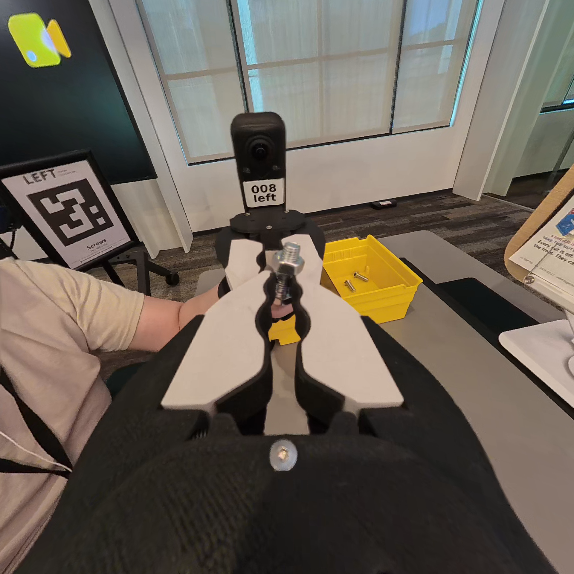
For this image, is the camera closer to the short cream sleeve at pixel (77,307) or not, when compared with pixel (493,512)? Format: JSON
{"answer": false}
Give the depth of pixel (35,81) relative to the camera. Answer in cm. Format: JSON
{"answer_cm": 95.6}
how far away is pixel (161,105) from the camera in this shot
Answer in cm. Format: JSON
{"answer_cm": 218.7}
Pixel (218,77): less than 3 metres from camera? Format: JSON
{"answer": true}
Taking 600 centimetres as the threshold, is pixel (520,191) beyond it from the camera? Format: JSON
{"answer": false}
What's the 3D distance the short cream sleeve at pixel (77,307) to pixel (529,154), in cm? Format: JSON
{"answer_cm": 457.7}
